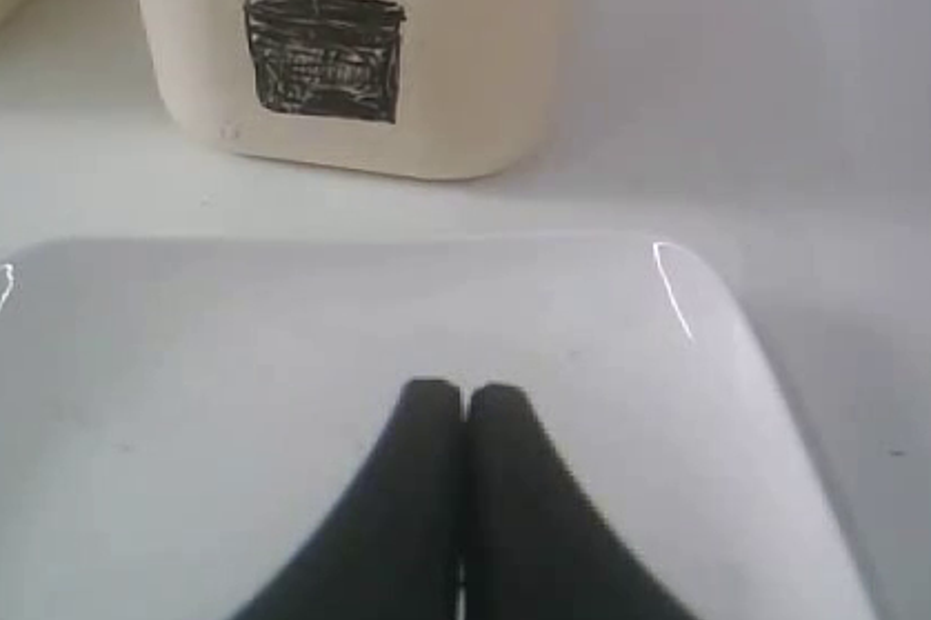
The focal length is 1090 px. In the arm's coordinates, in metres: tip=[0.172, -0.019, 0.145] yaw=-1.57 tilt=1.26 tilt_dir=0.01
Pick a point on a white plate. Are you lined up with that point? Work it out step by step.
White plate: at (138, 418)
Spot straight below the gripper: below the image
Offset right in the image ≈ -0.096 m
Offset up in the image ≈ 0.138 m
Image right, in the arm's axes = (cos(yaw), sin(yaw)) = (cos(-1.57), sin(-1.57)) = (0.001, -1.000)
Image up, in the arm's axes = (-sin(yaw), cos(yaw)) = (1.000, 0.001)
Move = offset right × image right + offset up × image up = -0.096 × (0.001, -1.000) + 0.138 × (1.000, 0.001) = (0.138, 0.096) m
Goal = tip + move = (0.172, -0.019) + (0.138, 0.096) = (0.310, 0.077) m
Distance to move = √(0.138² + 0.096²) = 0.168 m
Lined up (within 0.02 m)? 0.168 ≥ 0.02, so no
